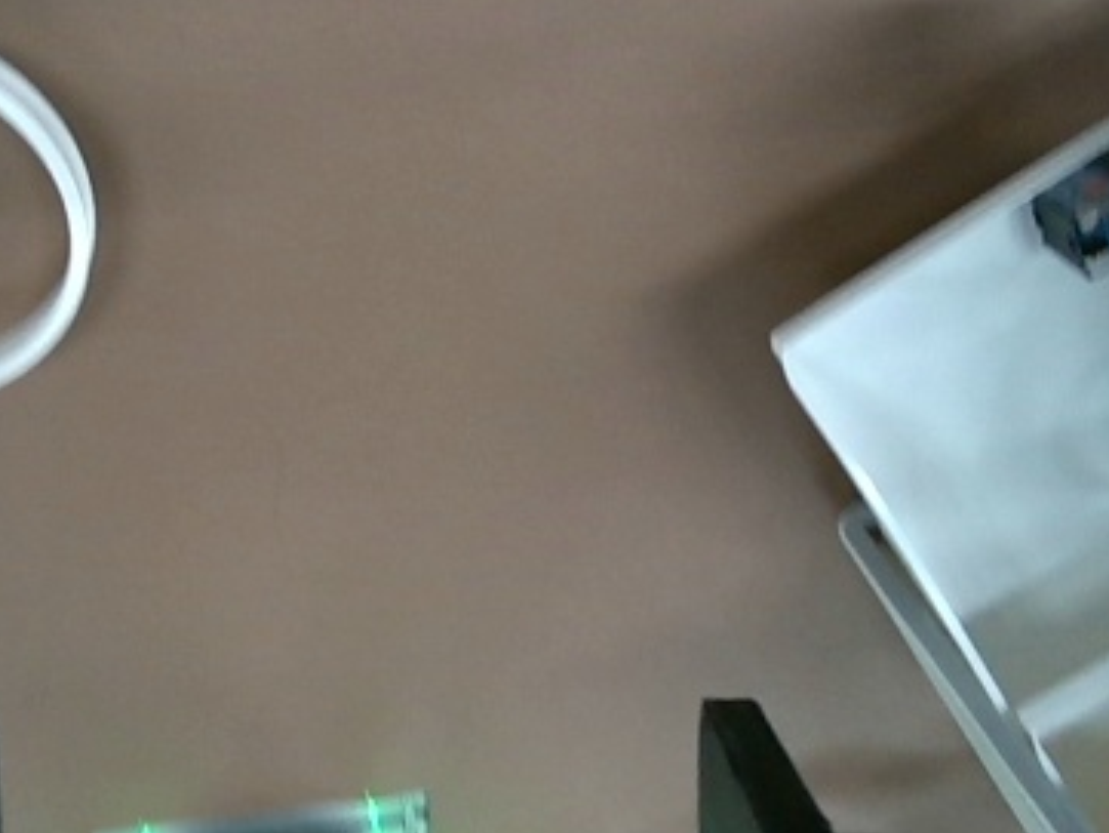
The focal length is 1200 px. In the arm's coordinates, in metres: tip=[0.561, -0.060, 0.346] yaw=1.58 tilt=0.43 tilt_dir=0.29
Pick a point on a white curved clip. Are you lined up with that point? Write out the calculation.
White curved clip: pixel (78, 216)
Spot straight below the gripper: (283, 16)
Gap right in the picture ≈ -0.089 m
Gap up in the picture ≈ -0.072 m
Picture right, in the arm's axes = (cos(yaw), sin(yaw)) = (cos(1.58), sin(1.58)) = (-0.009, 1.000)
Picture up, in the arm's axes = (-sin(yaw), cos(yaw)) = (-1.000, -0.009)
Move = gap right · picture right + gap up · picture up = -0.089 · (-0.009, 1.000) + (-0.072) · (-1.000, -0.009) = (0.073, -0.088) m
Goal = tip + move = (0.561, -0.060) + (0.073, -0.088) = (0.634, -0.148) m
Distance to move = √(0.073² + (-0.088)²) = 0.114 m
Lined up (within 0.02 m)? 0.114 ≥ 0.02, so no
